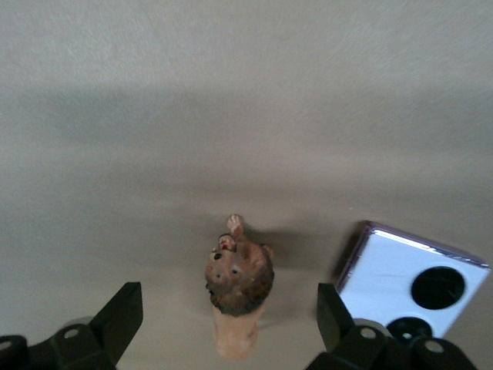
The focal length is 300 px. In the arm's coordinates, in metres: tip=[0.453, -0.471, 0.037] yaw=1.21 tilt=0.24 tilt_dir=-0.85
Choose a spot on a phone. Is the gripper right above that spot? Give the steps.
Phone: pixel (411, 279)
Spot straight below the gripper: (230, 301)
Gap right in the image ≈ 0.107 m
Gap up in the image ≈ 0.000 m
Image right, in the arm's axes = (cos(yaw), sin(yaw)) = (cos(1.21), sin(1.21)) = (0.353, 0.936)
Image up, in the arm's axes = (-sin(yaw), cos(yaw)) = (-0.936, 0.353)
Move = gap right × image right + gap up × image up = 0.107 × (0.353, 0.936) + 0.000 × (-0.936, 0.353) = (0.038, 0.100) m
Goal = tip + move = (0.453, -0.471) + (0.038, 0.100) = (0.491, -0.371) m
Distance to move = √(0.038² + 0.100²) = 0.107 m
Lined up (within 0.02 m)? 0.107 ≥ 0.02, so no
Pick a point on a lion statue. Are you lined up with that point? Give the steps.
Lion statue: pixel (238, 284)
Spot straight below the gripper: (230, 301)
Gap right in the image ≈ 0.009 m
Gap up in the image ≈ 0.028 m
Image right, in the arm's axes = (cos(yaw), sin(yaw)) = (cos(1.21), sin(1.21)) = (0.353, 0.936)
Image up, in the arm's axes = (-sin(yaw), cos(yaw)) = (-0.936, 0.353)
Move = gap right × image right + gap up × image up = 0.009 × (0.353, 0.936) + 0.028 × (-0.936, 0.353) = (-0.023, 0.018) m
Goal = tip + move = (0.453, -0.471) + (-0.023, 0.018) = (0.430, -0.453) m
Distance to move = √((-0.023)² + 0.018²) = 0.029 m
Lined up (within 0.02 m)? 0.029 ≥ 0.02, so no
